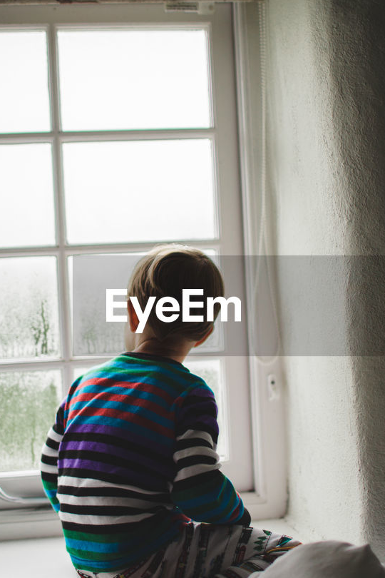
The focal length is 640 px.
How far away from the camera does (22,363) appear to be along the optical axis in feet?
5.18

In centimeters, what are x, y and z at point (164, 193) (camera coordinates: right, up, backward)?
(-7, 25, -167)

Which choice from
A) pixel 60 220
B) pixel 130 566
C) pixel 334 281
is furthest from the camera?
pixel 60 220

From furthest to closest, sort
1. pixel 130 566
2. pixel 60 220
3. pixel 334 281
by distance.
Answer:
1. pixel 60 220
2. pixel 334 281
3. pixel 130 566

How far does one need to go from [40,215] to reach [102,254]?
186 mm

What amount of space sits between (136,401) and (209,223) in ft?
2.13

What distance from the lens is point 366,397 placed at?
1.28 metres

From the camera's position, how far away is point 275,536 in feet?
4.06

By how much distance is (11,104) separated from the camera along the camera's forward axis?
1617 millimetres

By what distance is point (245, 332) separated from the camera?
1678 mm

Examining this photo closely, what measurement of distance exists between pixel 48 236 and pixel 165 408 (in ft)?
2.12

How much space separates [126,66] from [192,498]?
1.11 meters

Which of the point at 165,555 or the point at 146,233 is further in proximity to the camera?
the point at 146,233

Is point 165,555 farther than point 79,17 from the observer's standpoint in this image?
No

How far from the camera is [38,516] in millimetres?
1552

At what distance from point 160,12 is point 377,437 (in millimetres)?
1171

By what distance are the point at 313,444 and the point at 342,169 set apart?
62 centimetres

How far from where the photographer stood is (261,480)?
1.63 m

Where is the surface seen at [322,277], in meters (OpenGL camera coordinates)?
(0.28, 0.02, -1.39)

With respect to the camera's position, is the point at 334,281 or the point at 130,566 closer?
the point at 130,566

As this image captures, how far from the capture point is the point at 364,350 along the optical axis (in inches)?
50.3

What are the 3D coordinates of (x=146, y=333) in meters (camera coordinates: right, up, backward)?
(-0.09, -0.09, -1.30)

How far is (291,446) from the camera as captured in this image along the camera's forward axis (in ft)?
5.23
